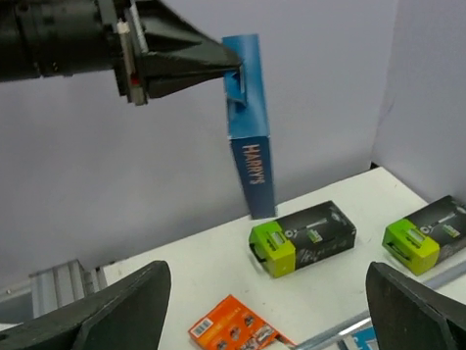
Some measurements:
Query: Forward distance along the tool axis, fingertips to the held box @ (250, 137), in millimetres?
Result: Approx. 165 millimetres.
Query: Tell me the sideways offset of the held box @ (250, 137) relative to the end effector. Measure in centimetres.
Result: From here, 1.2 centimetres to the left.
